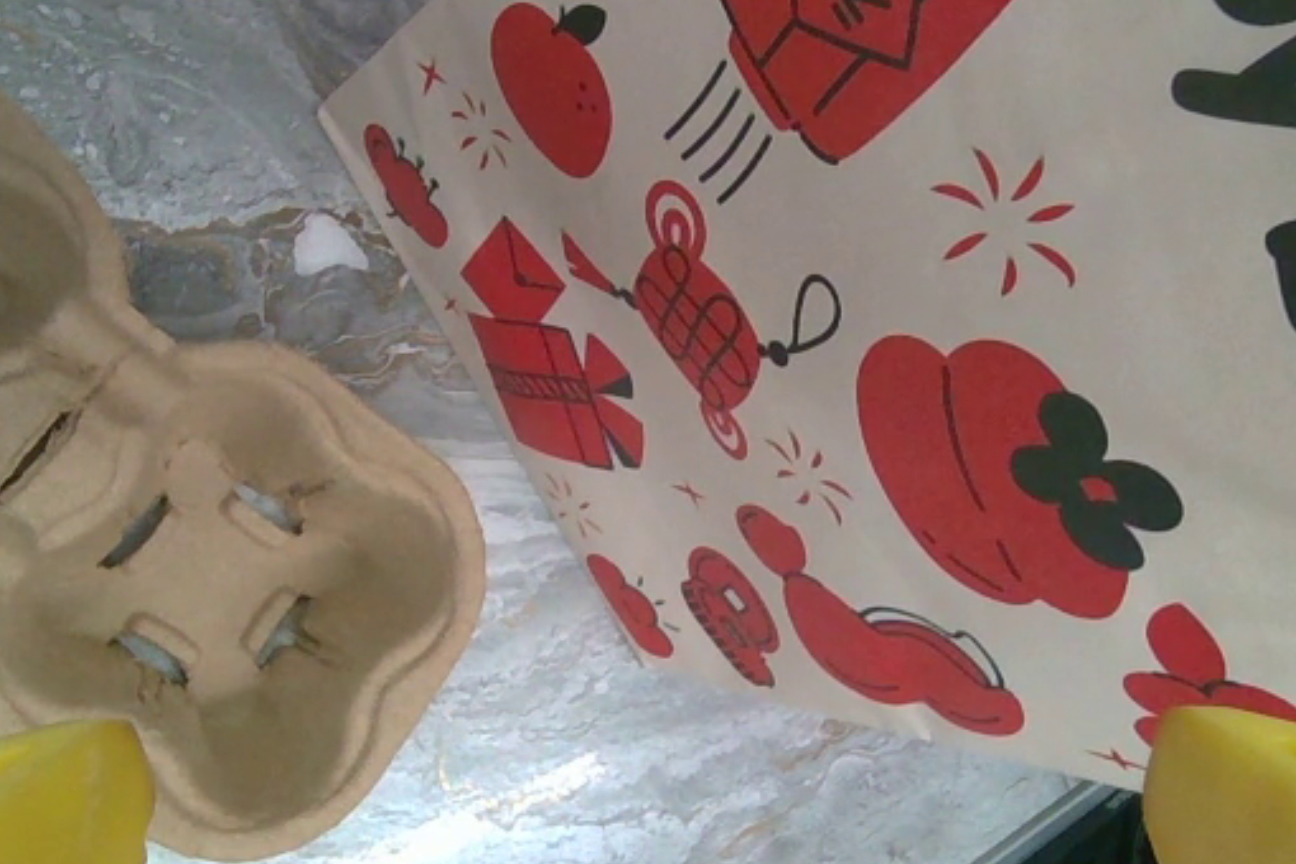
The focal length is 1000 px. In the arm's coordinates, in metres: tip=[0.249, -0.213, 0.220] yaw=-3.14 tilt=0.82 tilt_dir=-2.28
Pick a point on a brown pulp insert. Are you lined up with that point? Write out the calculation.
Brown pulp insert: pixel (161, 534)
Spot straight below the gripper: (198, 623)
Error right in the image ≈ -0.011 m
Error up in the image ≈ 0.022 m
Image right, in the arm's axes = (cos(yaw), sin(yaw)) = (cos(-3.14), sin(-3.14)) = (-1.000, -0.002)
Image up, in the arm's axes = (-sin(yaw), cos(yaw)) = (0.002, -1.000)
Move = error right × image right + error up × image up = -0.011 × (-1.000, -0.002) + 0.022 × (0.002, -1.000) = (0.011, -0.022) m
Goal = tip + move = (0.249, -0.213) + (0.011, -0.022) = (0.260, -0.235) m
Length of the move = √(0.011² + (-0.022)²) = 0.025 m
Lined up (within 0.02 m)? 0.025 ≥ 0.02, so no
